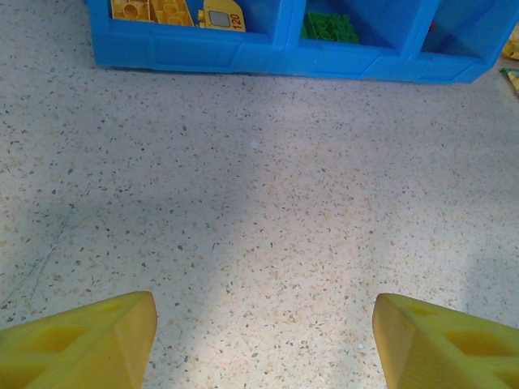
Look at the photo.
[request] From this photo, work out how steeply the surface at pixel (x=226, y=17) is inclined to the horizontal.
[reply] About 3 deg.
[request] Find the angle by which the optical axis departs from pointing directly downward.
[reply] About 31 deg.
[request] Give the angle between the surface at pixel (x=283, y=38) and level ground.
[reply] About 58 deg.
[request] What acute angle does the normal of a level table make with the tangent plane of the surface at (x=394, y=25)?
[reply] About 1 deg.
